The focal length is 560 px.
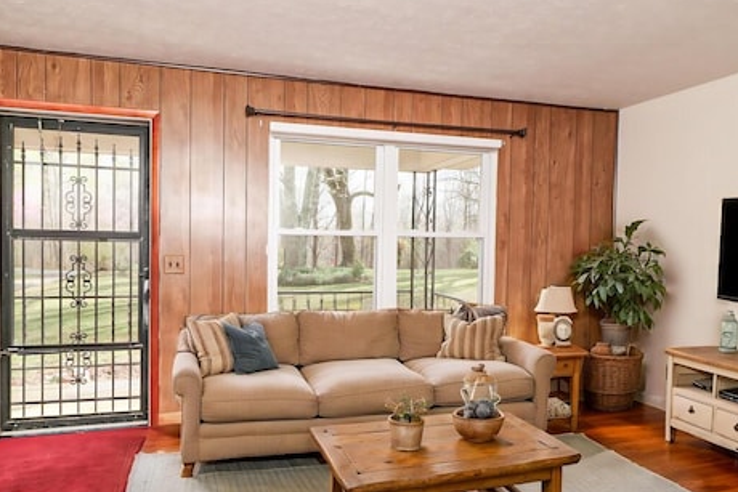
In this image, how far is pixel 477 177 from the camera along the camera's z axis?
4919 mm

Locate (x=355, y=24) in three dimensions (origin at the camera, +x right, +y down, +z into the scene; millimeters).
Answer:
(-81, -1248, 3161)

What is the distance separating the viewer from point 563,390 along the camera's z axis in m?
4.76

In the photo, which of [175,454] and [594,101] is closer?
[175,454]

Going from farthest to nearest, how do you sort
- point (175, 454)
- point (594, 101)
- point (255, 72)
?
point (594, 101), point (255, 72), point (175, 454)

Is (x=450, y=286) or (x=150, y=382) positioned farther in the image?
(x=450, y=286)

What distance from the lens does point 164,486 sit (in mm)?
2952

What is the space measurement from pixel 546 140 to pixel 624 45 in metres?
1.53

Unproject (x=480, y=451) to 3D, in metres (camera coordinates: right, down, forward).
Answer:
(0.49, 0.92, 2.48)

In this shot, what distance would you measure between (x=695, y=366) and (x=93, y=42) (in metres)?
4.43

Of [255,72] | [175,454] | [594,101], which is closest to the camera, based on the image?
[175,454]

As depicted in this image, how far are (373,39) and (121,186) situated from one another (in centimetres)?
209

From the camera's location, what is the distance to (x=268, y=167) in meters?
4.20

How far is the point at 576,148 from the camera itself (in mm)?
5083

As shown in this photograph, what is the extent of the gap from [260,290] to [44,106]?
6.38 ft

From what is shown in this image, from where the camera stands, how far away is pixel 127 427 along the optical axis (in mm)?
3904

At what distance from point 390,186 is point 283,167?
2.94 ft

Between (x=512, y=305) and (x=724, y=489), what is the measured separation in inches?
80.8

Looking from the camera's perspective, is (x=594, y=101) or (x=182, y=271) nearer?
(x=182, y=271)

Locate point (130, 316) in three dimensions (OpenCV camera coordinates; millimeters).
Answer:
(-1770, 525, 4037)

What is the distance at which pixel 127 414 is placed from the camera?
4.04 metres

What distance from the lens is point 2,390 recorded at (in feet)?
12.2

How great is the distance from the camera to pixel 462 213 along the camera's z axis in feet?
16.0
